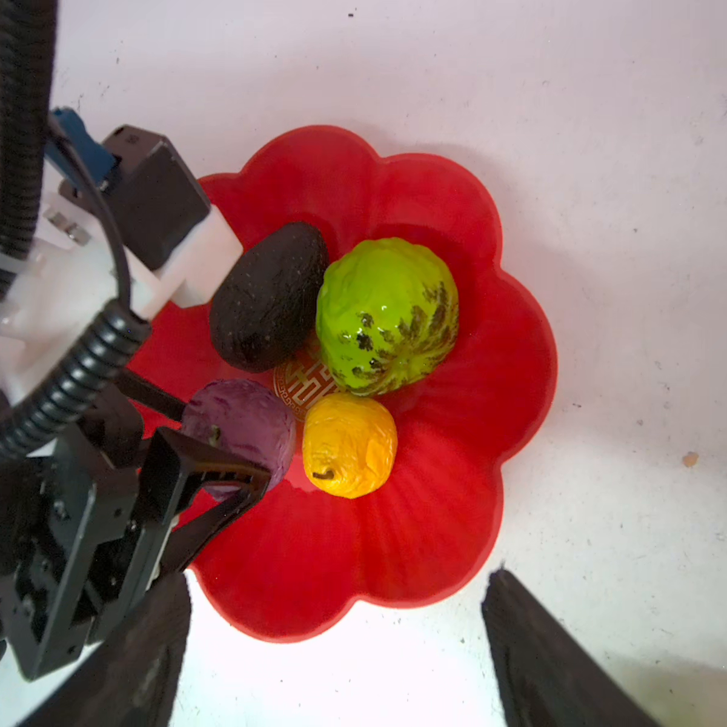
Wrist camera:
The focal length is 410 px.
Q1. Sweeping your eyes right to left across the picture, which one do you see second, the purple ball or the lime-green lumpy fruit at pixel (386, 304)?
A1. the purple ball

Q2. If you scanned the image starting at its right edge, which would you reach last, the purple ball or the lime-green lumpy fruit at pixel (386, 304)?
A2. the purple ball

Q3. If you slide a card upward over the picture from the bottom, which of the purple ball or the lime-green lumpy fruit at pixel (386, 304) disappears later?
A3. the lime-green lumpy fruit

